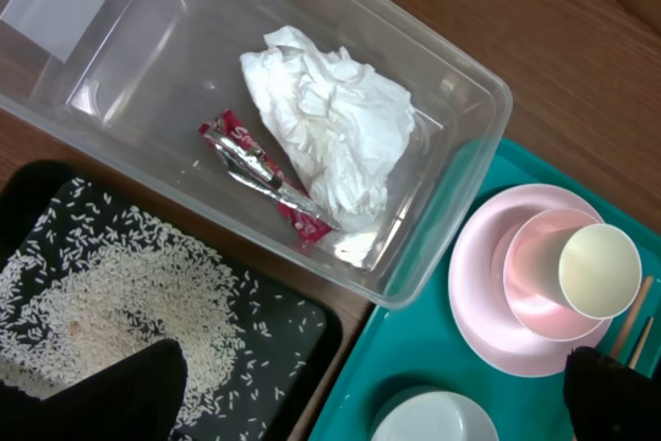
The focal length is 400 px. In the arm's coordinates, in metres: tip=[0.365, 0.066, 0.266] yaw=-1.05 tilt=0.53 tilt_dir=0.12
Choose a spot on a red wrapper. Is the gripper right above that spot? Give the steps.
Red wrapper: pixel (311, 228)
Spot straight below the gripper: (317, 278)
Offset right in the picture ≈ 0.000 m
Offset up in the picture ≈ 0.034 m
Picture right, in the arm's axes = (cos(yaw), sin(yaw)) = (cos(-1.05), sin(-1.05)) = (0.498, -0.867)
Picture up, in the arm's axes = (-sin(yaw), cos(yaw)) = (0.867, 0.498)
Move = offset right × picture right + offset up × picture up = 0.000 × (0.498, -0.867) + 0.034 × (0.867, 0.498) = (0.029, 0.017) m
Goal = tip + move = (0.365, 0.066) + (0.029, 0.017) = (0.394, 0.083) m
Distance to move = √(0.029² + 0.017²) = 0.034 m
Lined up (within 0.02 m)? 0.034 ≥ 0.02, so no
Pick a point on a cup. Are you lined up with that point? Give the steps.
Cup: pixel (578, 267)
Spot straight below the gripper: (317, 278)
Offset right in the picture ≈ 0.213 m
Offset up in the picture ≈ 0.004 m
Picture right, in the arm's axes = (cos(yaw), sin(yaw)) = (cos(-1.05), sin(-1.05)) = (0.498, -0.867)
Picture up, in the arm's axes = (-sin(yaw), cos(yaw)) = (0.867, 0.498)
Move = offset right × picture right + offset up × picture up = 0.213 × (0.498, -0.867) + 0.004 × (0.867, 0.498) = (0.110, -0.183) m
Goal = tip + move = (0.365, 0.066) + (0.110, -0.183) = (0.475, -0.117) m
Distance to move = √(0.110² + (-0.183)²) = 0.214 m
Lined up (within 0.02 m)? 0.214 ≥ 0.02, so no
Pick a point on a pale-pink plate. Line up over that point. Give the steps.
Pale-pink plate: pixel (513, 349)
Spot straight below the gripper: (317, 278)
Offset right in the picture ≈ 0.200 m
Offset up in the picture ≈ -0.084 m
Picture right, in the arm's axes = (cos(yaw), sin(yaw)) = (cos(-1.05), sin(-1.05)) = (0.498, -0.867)
Picture up, in the arm's axes = (-sin(yaw), cos(yaw)) = (0.867, 0.498)
Move = offset right × picture right + offset up × picture up = 0.200 × (0.498, -0.867) + (-0.084) × (0.867, 0.498) = (0.027, -0.215) m
Goal = tip + move = (0.365, 0.066) + (0.027, -0.215) = (0.392, -0.149) m
Distance to move = √(0.027² + (-0.215)²) = 0.217 m
Lined up before the move (within 0.02 m)? 0.217 ≥ 0.02, so no
